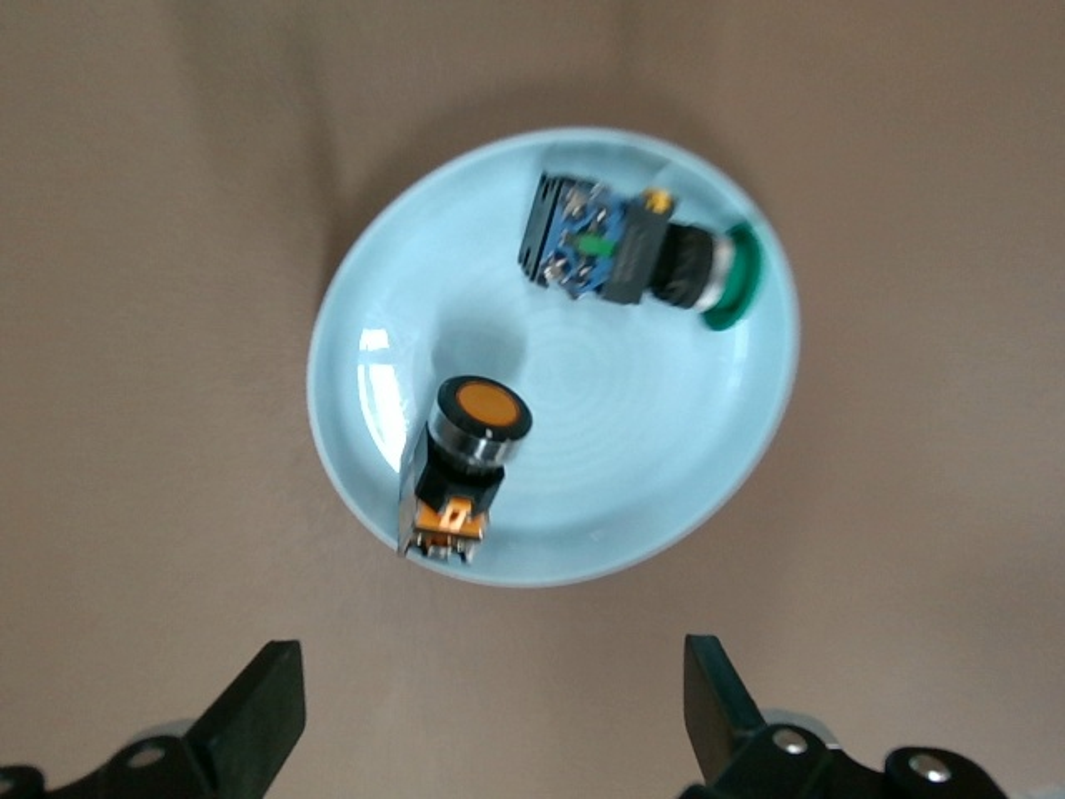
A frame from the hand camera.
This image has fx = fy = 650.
I need the orange switch at <461, 458> at the light blue plate at <699, 451>. Do I move it left or right in the picture? Answer: right
From what you can see, is the light blue plate at <699, 451> narrow enough to fit between fingers opened to 360 millimeters? Reply YES or NO. Answer: YES
